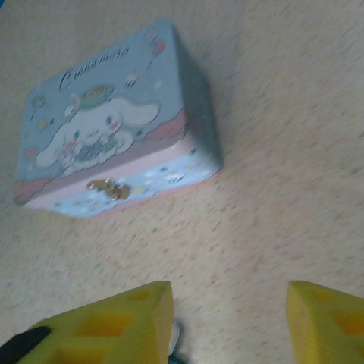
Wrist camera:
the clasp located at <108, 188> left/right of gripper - left
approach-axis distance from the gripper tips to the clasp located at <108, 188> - 0.15 m
